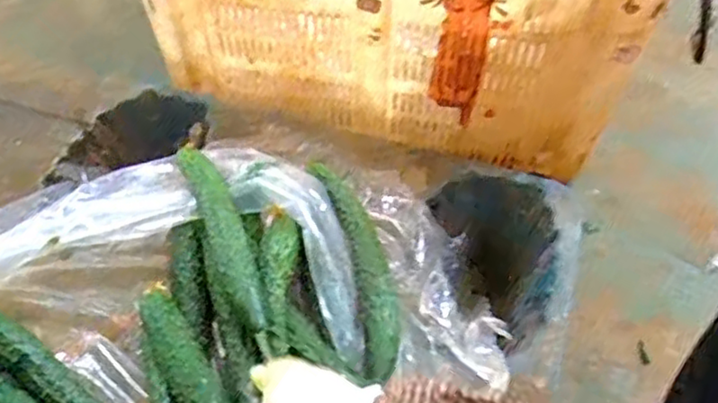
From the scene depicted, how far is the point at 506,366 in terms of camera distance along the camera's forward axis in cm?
60.4

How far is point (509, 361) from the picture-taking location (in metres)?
0.61

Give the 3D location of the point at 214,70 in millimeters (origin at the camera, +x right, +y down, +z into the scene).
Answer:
(-195, -177, 892)

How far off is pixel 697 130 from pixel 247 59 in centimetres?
73.2

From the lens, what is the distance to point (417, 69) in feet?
2.69

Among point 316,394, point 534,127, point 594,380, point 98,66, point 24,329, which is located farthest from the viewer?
point 98,66

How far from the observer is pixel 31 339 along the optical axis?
59.0 cm

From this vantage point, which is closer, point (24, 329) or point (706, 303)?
point (24, 329)

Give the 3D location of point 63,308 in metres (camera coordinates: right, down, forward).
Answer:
(-0.282, 0.102, 0.631)

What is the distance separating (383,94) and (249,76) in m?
0.18

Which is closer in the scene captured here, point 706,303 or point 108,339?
point 108,339

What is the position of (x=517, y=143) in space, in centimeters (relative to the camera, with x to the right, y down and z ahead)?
(21.4, -7.8, 89.1)

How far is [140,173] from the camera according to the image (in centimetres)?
68.1

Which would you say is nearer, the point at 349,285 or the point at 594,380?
the point at 349,285

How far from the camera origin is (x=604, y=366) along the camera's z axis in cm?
77.6

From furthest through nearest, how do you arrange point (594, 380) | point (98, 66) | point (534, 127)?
point (98, 66) > point (534, 127) > point (594, 380)

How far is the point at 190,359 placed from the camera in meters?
0.55

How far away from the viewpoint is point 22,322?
61.8 centimetres

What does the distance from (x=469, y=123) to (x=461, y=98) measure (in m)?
0.04

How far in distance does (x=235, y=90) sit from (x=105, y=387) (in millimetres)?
460

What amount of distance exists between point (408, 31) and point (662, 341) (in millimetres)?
475

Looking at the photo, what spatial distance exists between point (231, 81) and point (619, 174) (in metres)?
0.57

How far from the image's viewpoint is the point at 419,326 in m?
0.61
